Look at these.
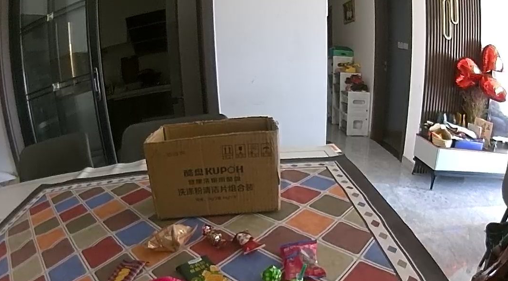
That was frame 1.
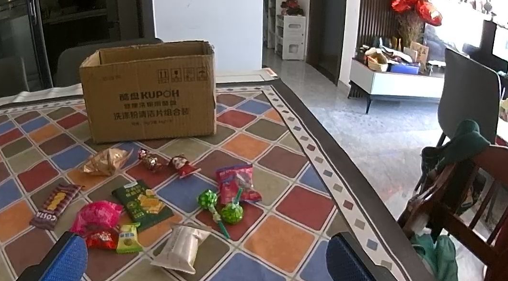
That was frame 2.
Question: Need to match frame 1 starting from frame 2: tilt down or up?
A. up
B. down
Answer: A

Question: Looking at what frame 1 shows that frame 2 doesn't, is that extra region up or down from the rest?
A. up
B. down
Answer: A

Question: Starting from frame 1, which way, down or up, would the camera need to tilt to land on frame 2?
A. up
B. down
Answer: B

